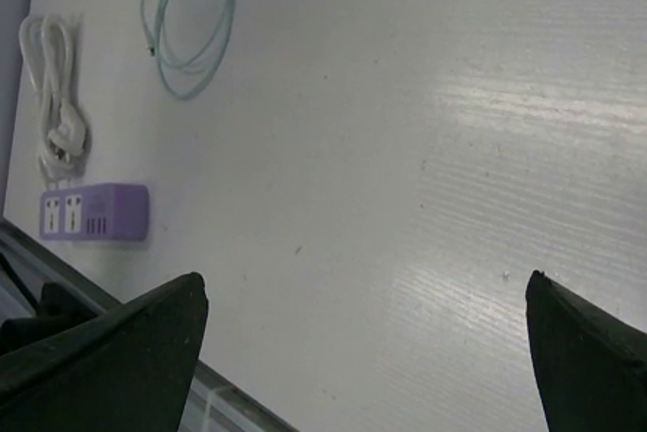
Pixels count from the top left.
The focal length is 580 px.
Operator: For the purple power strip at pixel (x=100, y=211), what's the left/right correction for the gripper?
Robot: 23.7 cm to the left.
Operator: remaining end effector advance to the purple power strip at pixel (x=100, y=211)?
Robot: 23.0 cm.
